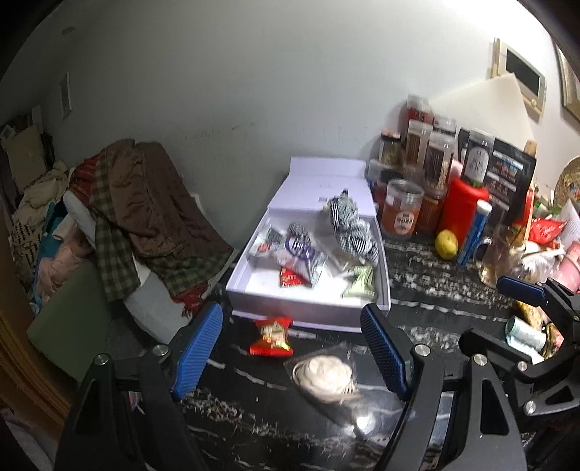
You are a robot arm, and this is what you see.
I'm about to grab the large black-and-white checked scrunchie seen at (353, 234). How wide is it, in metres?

0.061 metres

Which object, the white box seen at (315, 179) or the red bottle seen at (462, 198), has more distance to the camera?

the white box

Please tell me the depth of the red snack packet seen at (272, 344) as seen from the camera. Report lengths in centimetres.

25.1 centimetres

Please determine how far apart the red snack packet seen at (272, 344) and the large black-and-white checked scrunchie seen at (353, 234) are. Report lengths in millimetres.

211 millimetres

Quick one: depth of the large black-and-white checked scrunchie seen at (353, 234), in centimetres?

35.1 centimetres

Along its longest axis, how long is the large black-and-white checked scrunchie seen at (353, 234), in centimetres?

13.9 centimetres

